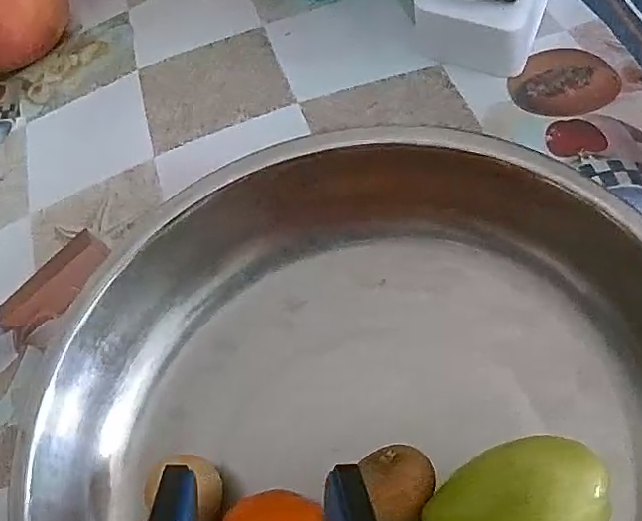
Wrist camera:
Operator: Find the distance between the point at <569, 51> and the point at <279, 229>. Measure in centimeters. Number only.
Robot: 15.5
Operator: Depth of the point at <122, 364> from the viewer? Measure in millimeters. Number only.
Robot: 201
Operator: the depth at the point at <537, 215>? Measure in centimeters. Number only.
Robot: 19.1
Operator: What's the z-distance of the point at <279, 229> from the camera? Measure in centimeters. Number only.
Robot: 21.4
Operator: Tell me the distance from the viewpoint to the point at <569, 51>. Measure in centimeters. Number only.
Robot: 24.6
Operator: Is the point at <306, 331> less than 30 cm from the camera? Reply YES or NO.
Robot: YES
